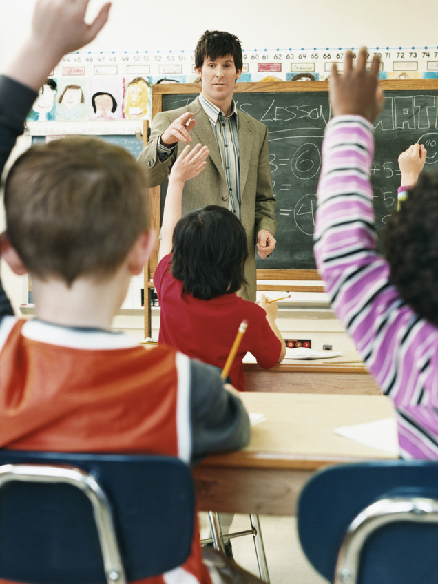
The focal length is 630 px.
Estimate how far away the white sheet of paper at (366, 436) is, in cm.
94.0
